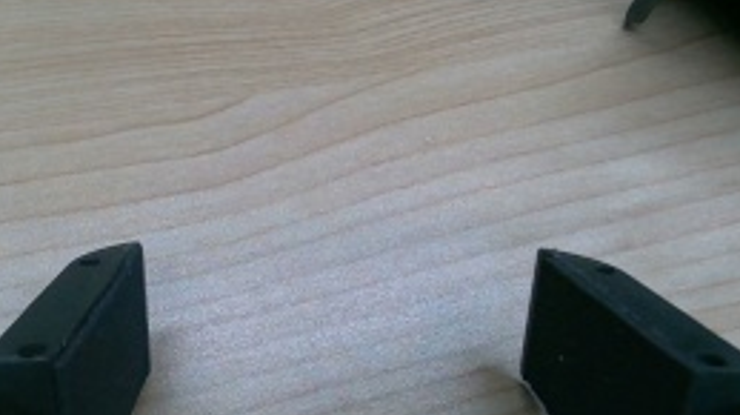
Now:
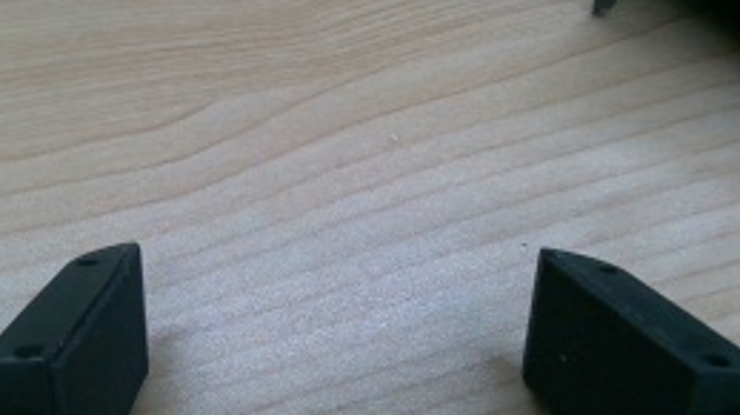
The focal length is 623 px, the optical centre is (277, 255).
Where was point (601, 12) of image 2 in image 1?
[632, 27]
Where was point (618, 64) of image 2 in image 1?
[647, 77]
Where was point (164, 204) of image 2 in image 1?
[202, 193]
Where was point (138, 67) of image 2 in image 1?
[177, 58]
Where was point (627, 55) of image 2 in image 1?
[656, 70]
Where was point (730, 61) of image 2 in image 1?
out of view
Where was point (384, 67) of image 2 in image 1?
[419, 70]
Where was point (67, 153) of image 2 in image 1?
[106, 139]
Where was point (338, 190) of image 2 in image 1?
[373, 187]
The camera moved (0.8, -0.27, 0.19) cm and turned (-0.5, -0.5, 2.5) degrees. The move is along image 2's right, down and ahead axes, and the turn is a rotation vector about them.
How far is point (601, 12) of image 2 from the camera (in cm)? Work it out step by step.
Same point in image 1: (632, 27)
Lens distortion: small
With the camera's turn undone = (632, 27) rotated by (0.5, 0.5, -2.5) degrees = (630, 4)
Shift in x = 630 - 601 = 29 px
Pixels from centre = 630 - 277 = 353 px
Depth = (focal length * move right - pixels from centre * move ahead) / shift = (623 * 0.8 - 353 * 0.19) / 29 = (498.4 - 67.07) / 29 = 431.33 / 29 = 14.9 cm
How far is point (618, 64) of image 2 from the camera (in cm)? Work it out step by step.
Same point in image 1: (647, 77)
Lens distortion: small
With the camera's turn undone = (647, 77) rotated by (0.5, 0.5, -2.5) degrees = (647, 54)
Shift in x = 647 - 618 = 29 px
Pixels from centre = 647 - 277 = 370 px
Depth = (focal length * move right - pixels from centre * move ahead) / shift = (623 * 0.8 - 370 * 0.19) / 29 = (498.4 - 70.3) / 29 = 428.1 / 29 = 14.8 cm
